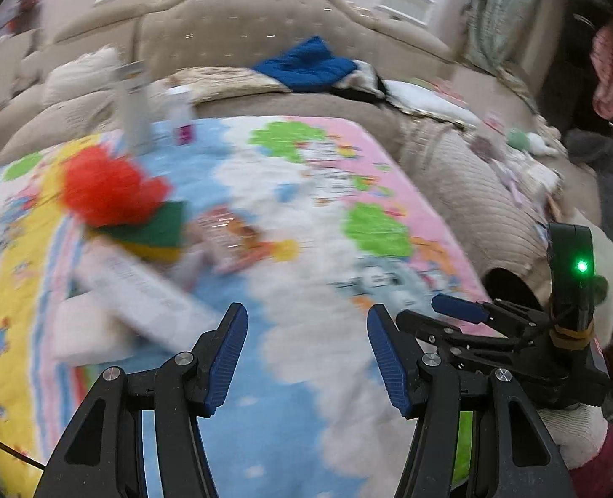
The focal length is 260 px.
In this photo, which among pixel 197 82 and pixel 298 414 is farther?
pixel 197 82

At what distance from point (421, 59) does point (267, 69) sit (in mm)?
1206

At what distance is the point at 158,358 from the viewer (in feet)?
0.58

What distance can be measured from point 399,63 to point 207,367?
2019mm

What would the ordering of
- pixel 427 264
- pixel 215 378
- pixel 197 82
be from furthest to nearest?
pixel 197 82 → pixel 427 264 → pixel 215 378

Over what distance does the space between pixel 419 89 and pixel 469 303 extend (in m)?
1.65

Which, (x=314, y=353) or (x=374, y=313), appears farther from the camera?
(x=314, y=353)

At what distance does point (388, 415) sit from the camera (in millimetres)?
180

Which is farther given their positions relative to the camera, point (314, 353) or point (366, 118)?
point (366, 118)

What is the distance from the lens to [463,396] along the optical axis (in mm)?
62

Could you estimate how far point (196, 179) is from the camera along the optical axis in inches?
13.04

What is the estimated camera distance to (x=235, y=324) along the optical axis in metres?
0.10

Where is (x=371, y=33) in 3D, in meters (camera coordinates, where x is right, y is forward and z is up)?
(0.430, 1.226, 1.420)

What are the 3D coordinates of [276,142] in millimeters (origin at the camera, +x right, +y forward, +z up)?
(-53, 436, 191)

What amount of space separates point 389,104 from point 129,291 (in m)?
1.56

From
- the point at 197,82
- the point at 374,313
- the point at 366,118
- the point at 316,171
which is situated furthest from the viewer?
the point at 366,118

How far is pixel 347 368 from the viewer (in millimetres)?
205

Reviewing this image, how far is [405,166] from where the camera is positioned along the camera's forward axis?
1.18 metres

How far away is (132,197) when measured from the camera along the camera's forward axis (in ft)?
0.50

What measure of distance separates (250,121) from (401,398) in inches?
21.37

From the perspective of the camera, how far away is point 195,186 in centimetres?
32.1

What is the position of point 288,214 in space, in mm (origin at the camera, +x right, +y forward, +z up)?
(-23, 319, 43)
